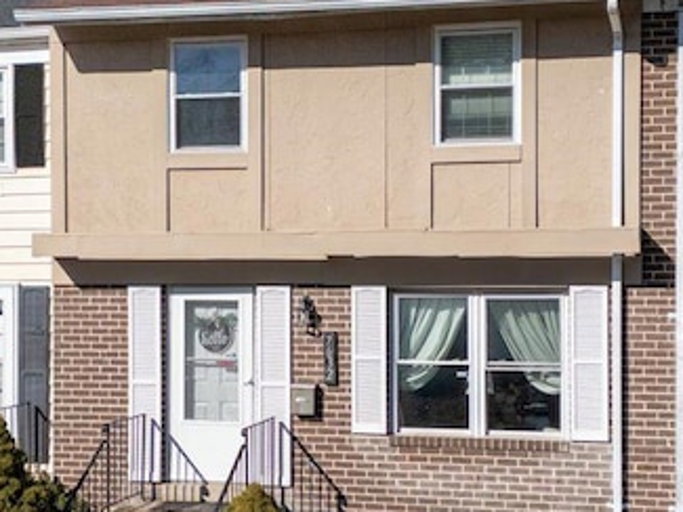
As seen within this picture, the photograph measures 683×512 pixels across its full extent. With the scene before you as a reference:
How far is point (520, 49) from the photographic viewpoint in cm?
1017

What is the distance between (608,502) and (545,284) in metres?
1.92

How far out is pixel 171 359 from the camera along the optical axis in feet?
36.1

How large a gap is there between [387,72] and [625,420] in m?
3.65

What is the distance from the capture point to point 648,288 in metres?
9.74

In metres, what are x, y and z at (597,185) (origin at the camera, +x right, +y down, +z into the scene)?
(2.16, -0.59, 9.87)

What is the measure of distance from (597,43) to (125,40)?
4.31 m

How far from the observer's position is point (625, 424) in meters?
9.72

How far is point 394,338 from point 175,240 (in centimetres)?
215

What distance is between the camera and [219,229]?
35.2 ft

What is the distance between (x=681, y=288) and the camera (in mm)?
9609

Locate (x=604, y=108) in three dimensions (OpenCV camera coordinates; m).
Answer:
(2.21, -1.24, 9.90)

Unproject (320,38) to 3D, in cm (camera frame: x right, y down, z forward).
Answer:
(-18, -193, 1063)

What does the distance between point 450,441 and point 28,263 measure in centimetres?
485

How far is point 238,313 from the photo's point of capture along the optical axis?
10937 mm

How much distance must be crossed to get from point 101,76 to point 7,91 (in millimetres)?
1712

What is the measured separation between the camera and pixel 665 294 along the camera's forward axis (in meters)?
9.71

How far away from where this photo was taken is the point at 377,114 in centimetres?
1042
